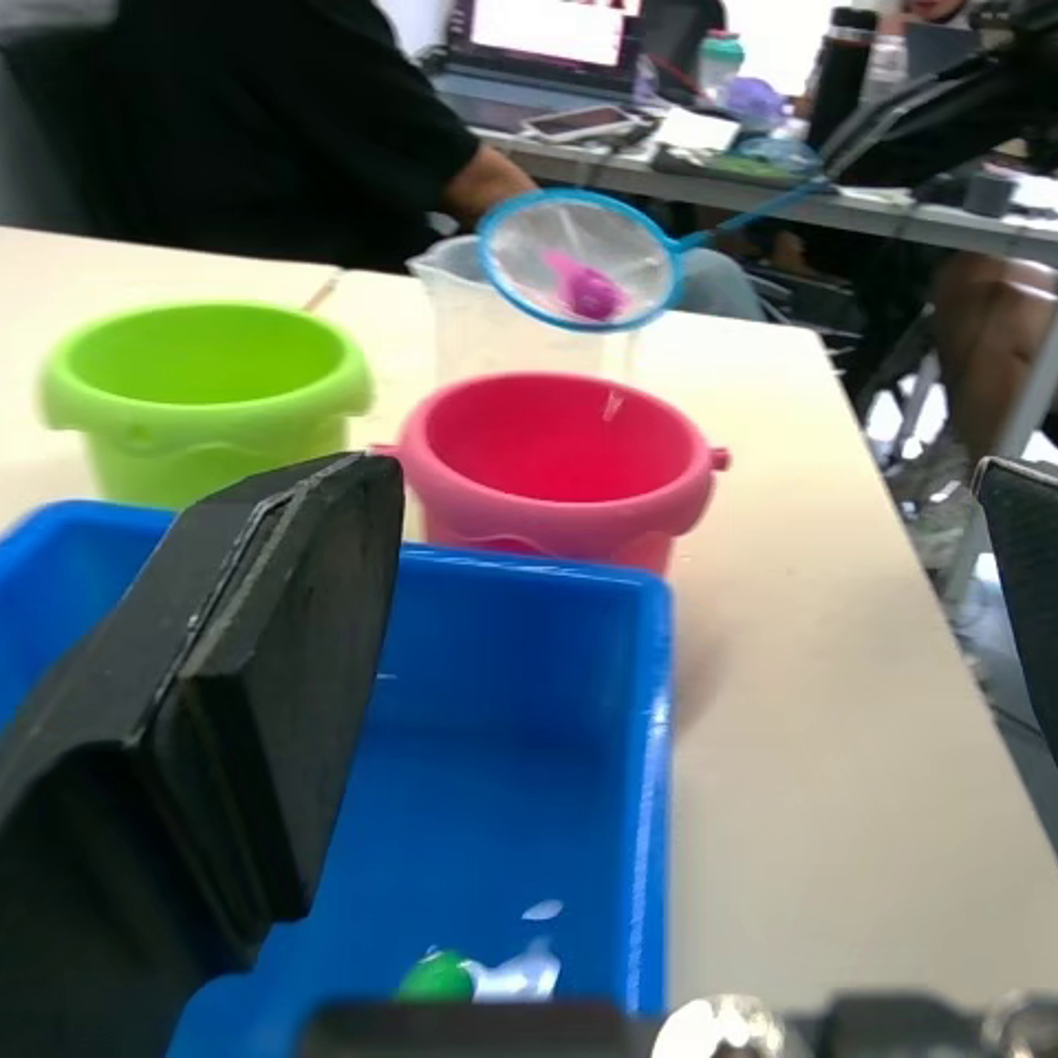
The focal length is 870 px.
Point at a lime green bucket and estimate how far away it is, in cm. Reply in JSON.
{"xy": [164, 413], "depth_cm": 29.7}
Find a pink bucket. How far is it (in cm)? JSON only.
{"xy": [530, 463], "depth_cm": 36.1}
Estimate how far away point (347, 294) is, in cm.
65.1
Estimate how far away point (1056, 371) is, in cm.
125.5
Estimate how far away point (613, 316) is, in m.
0.358
